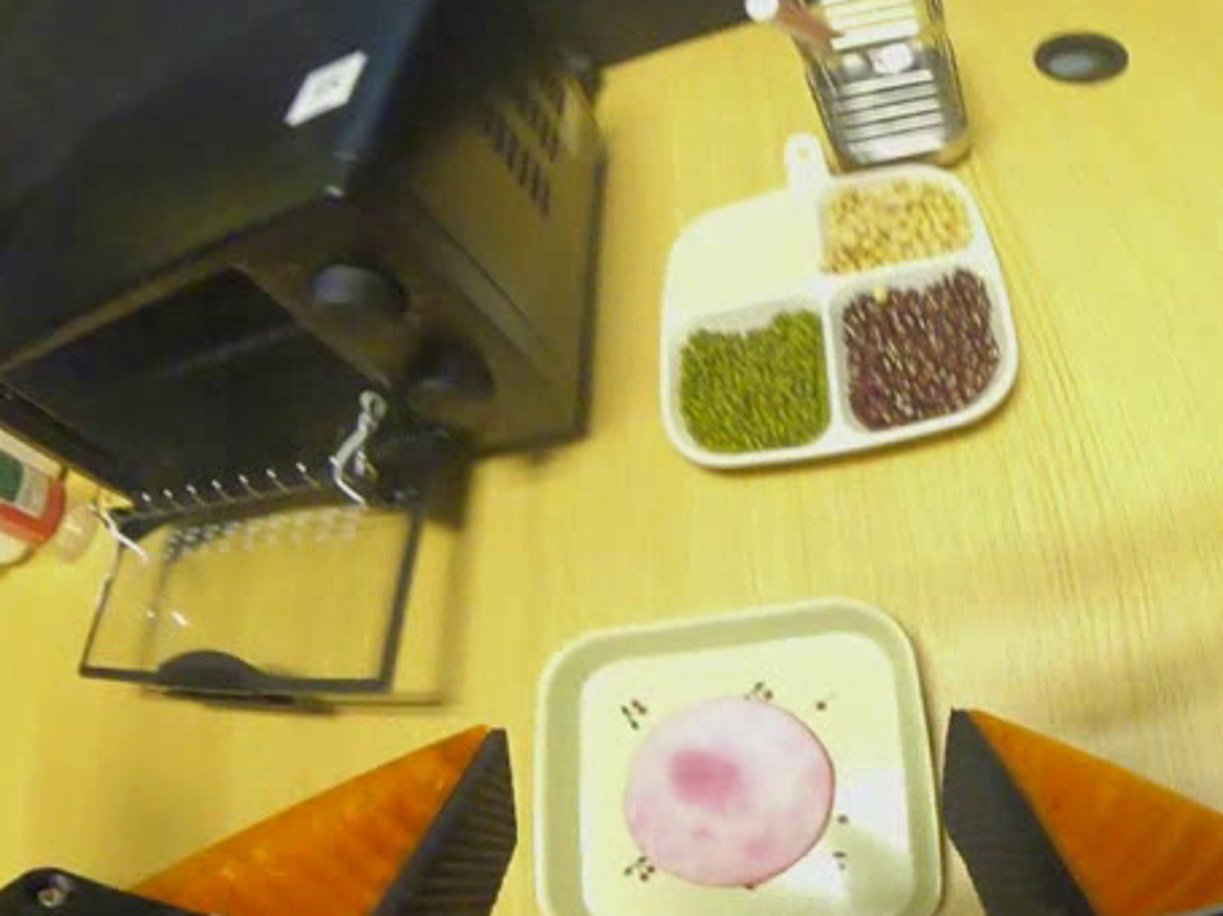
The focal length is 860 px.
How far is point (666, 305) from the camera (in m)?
0.410
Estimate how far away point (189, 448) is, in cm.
41.3
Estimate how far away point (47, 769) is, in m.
0.426
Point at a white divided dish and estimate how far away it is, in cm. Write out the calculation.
Location: (742, 268)
Edge pixels: (662, 317), (1001, 269)
Size in pixels = √((1001 − 662)² + (317 − 269)²) = 342 px
Actual size ≈ 15.7 cm
Distance from the camera = focal length × actual size ÷ size in pixels = 860 × 15.7 ÷ 342 = 39.5 cm
